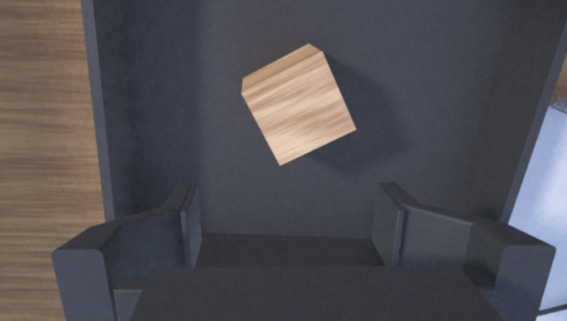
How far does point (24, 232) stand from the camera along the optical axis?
0.241 meters

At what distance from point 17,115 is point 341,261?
0.215 metres

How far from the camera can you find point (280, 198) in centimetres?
24.4

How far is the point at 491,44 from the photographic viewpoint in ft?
0.716

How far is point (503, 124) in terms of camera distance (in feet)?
0.707

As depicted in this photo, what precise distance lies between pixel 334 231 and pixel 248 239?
58 mm

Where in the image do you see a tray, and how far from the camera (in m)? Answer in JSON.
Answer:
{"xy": [395, 53], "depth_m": 0.215}

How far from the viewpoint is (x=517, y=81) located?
0.206m

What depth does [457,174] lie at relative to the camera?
9.76 inches

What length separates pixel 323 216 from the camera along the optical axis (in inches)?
9.91

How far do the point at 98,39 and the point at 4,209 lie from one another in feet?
0.494

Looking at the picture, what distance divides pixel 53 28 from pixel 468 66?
23.4 cm

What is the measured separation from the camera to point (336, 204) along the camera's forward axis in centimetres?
24.9

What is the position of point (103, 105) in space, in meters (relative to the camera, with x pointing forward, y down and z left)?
(0.173, -0.026, 0.086)

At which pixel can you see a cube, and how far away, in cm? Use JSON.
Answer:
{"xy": [297, 103], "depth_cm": 17.8}

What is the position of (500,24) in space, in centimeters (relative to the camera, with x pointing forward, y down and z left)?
(21.4, -7.4, -11.8)
